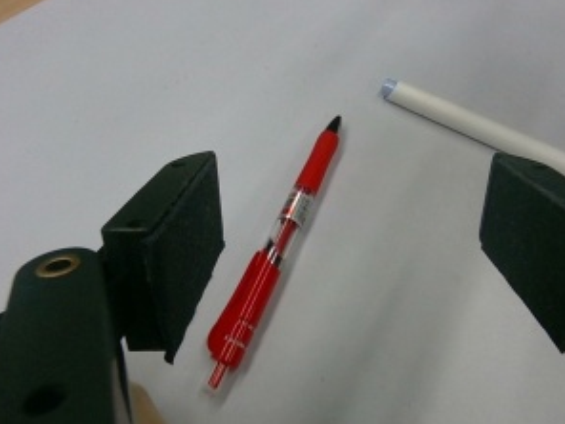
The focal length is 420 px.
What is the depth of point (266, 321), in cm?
17.1
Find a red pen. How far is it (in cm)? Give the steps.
Location: (285, 233)
Edge pixels: (210, 374), (339, 144)
Size in pixels = √((339 - 210)² + (374 - 144)²) = 264 px
True size ≈ 12.3 cm
Distance from the camera = focal length × true size / size in pixels = 420 × 12.3 / 264 = 19.6 cm
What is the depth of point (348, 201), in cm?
20.4
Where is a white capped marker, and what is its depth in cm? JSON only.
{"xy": [514, 140], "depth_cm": 21.0}
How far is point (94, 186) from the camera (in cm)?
21.3
